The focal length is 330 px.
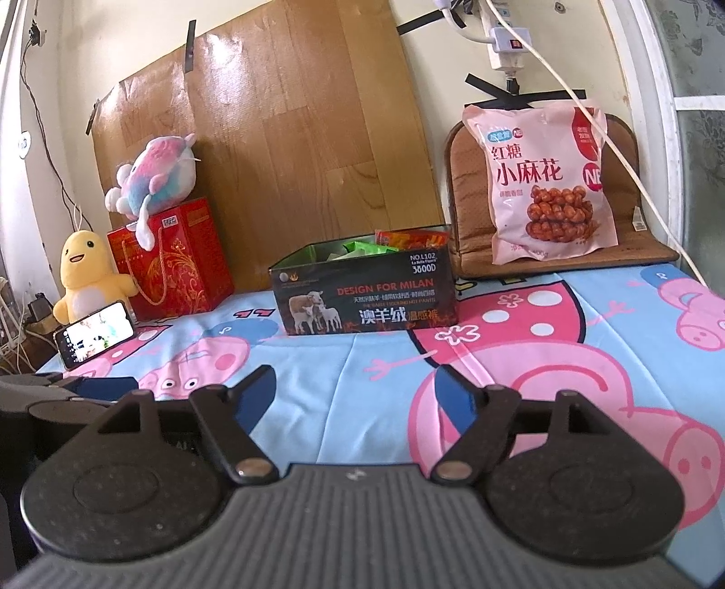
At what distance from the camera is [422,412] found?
8.85 inches

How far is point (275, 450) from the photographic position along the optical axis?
0.218 metres

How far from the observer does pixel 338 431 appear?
0.743 feet

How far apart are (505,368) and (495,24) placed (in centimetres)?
48.2

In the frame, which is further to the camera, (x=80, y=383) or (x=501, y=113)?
(x=501, y=113)

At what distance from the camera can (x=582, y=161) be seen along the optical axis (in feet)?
1.188

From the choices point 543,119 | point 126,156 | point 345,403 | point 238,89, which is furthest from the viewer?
point 126,156

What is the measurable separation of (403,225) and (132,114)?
62.9 cm

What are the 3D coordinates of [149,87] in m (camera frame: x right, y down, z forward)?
(-0.427, -0.425, 0.517)

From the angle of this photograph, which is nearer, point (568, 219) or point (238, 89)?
point (568, 219)

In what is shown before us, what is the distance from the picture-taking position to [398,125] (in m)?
0.475

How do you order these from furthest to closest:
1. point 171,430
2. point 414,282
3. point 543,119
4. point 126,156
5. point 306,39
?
1. point 126,156
2. point 306,39
3. point 543,119
4. point 414,282
5. point 171,430

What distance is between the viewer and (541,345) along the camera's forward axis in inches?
9.97

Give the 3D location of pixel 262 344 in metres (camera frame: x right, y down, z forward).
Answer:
(-0.106, 0.063, 0.382)

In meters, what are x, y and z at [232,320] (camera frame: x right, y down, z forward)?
(-0.179, 0.043, 0.479)

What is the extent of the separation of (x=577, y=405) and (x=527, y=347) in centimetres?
20.4

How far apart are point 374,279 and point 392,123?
0.288 meters

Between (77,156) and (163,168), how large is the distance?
45.7cm

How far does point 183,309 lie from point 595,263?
0.661 m

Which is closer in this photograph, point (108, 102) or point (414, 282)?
point (414, 282)

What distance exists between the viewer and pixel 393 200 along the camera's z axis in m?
0.539

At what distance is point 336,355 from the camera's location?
32.5 centimetres

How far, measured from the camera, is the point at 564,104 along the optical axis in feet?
1.201
